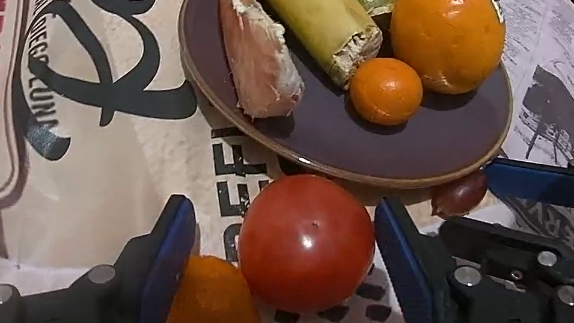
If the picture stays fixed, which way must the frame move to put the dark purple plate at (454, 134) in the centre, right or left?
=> right
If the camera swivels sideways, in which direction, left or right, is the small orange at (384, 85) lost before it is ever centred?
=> left
